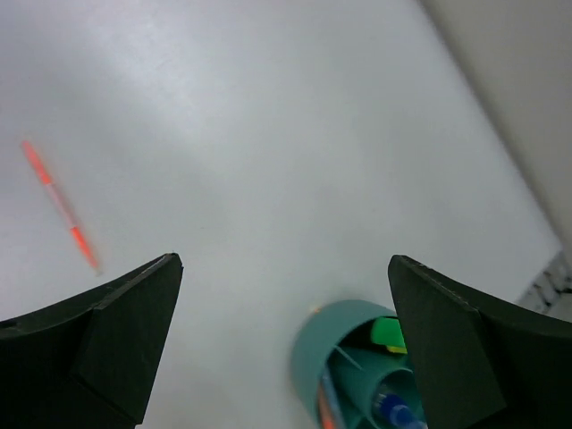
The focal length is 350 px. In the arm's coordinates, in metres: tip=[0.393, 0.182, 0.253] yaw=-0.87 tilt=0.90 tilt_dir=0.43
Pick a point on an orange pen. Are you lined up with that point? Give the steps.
Orange pen: at (30, 152)
Going straight down, the gripper lands at: (215, 232)
Gap right in the image ≈ -0.176 m
Gap up in the image ≈ 0.081 m
Image right, in the arm's axes = (cos(yaw), sin(yaw)) = (cos(-0.87), sin(-0.87)) = (0.645, -0.764)
Image up, in the arm's axes = (-sin(yaw), cos(yaw)) = (0.764, 0.645)
Move = gap right * image right + gap up * image up = -0.176 * (0.645, -0.764) + 0.081 * (0.764, 0.645) = (-0.052, 0.187) m
New position = tip + move = (0.393, 0.182) + (-0.052, 0.187) = (0.341, 0.369) m
Distance to move = sqrt((-0.052)^2 + 0.187^2) = 0.194 m
Lined up (within 0.02 m)? 0.194 >= 0.02, so no
